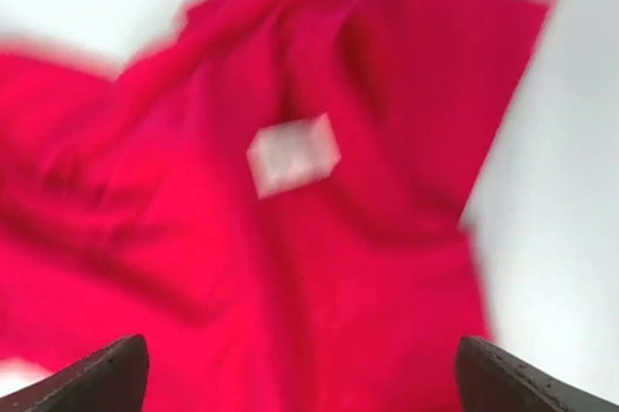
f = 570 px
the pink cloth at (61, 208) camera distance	14.7 inches
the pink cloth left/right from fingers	left 6.3 inches
